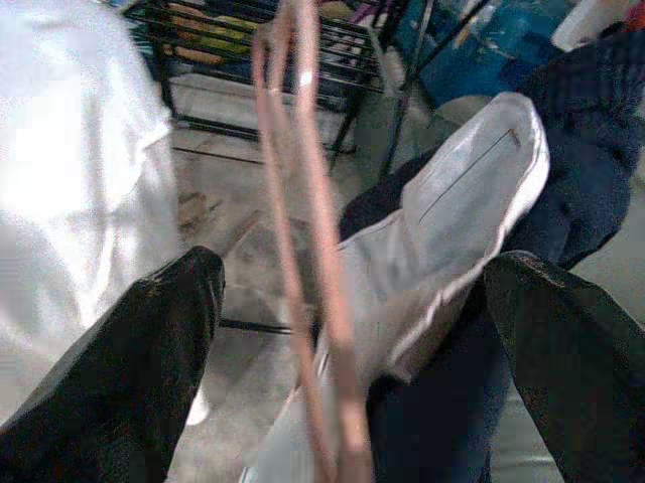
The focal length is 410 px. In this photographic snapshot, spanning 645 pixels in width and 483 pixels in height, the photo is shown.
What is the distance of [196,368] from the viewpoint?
85 millimetres

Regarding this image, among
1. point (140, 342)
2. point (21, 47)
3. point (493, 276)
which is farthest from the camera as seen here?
point (21, 47)

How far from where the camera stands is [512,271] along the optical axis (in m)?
0.091

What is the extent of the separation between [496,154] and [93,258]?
330 mm

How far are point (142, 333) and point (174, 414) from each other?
2.0 cm

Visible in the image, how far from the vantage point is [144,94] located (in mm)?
327

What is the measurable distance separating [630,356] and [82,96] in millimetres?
340

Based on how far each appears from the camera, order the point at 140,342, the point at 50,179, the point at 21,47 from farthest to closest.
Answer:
1. the point at 50,179
2. the point at 21,47
3. the point at 140,342

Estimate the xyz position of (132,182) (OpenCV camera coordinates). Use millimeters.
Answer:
(-165, -47, 352)

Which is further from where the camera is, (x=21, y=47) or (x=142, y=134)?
(x=142, y=134)

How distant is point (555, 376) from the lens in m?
0.077

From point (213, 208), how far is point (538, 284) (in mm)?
1100

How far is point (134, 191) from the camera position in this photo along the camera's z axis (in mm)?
358

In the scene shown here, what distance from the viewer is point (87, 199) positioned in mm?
327

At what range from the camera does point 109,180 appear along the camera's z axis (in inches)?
13.21

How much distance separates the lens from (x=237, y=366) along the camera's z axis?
82.2 centimetres

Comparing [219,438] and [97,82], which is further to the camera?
[219,438]

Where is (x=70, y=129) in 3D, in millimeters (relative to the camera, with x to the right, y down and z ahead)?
(-186, -79, 297)

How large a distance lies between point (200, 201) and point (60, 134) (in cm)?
84.3

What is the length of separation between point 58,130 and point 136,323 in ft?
0.955

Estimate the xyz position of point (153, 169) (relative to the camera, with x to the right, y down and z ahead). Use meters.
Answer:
(-0.152, -0.061, 0.365)

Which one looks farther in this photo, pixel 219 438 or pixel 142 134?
pixel 219 438

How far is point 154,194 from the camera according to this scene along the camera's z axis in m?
0.380
